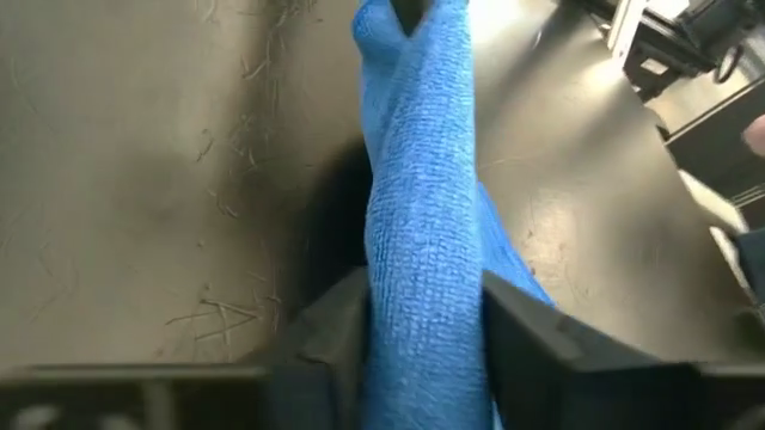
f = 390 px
### How far from the tips of my gripper is the cloth at (417, 239) (cm)?
2.7 cm, roughly.

